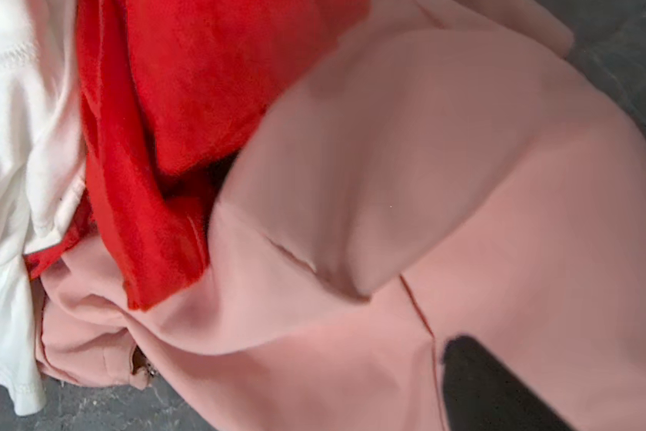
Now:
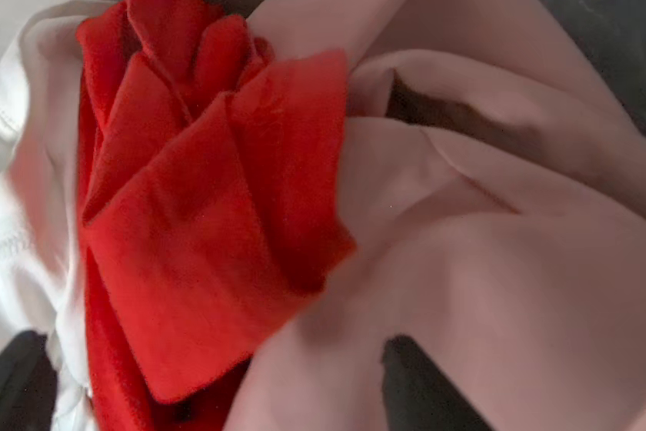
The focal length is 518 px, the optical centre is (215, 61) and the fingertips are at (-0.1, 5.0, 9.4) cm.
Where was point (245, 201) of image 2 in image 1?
out of view
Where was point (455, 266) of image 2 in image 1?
[419, 57]
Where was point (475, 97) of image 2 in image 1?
out of view
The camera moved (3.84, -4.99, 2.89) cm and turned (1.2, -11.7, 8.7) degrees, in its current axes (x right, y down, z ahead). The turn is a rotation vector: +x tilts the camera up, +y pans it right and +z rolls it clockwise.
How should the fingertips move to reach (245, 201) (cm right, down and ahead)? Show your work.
Same point in image 1: out of view, so can't triangulate
Depth by eye ~ 10.1 cm
Right of the camera ~ 0.6 cm
Down from the camera ~ 2.5 cm
From the fingertips = (right, down, depth) - fingertips = (0.6, 2.5, 10.1) - (-0.1, 5.0, 9.4) = (0.7, -2.5, 0.7) cm
Between the fingers? no
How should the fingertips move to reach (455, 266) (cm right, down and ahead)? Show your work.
Same point in image 1: (419, 57)
Lens distortion: small
Without the rotation = (419, 57) rotated by (-1.2, 11.7, -8.7) degrees = (551, 25)
Disparity in y = 25 - 266 = -241 px
Pixels from centre = 25 - 61 = -36 px
Depth = (focal length * move down - pixels from centre * move ahead) / disparity = (518 * (-4.99) - (-36) * 2.89) / (-241) = (-2584.82 - (-104.04)) / (-241) = -2480.78 / (-241) = 10.3 cm
Right of the camera ~ 4.8 cm
Down from the camera ~ 3.8 cm
From the fingertips = (right, down, depth) - fingertips = (4.8, 3.8, 10.3) - (-0.1, 5.0, 9.4) = (4.9, -1.2, 0.9) cm
Between the fingers? maybe
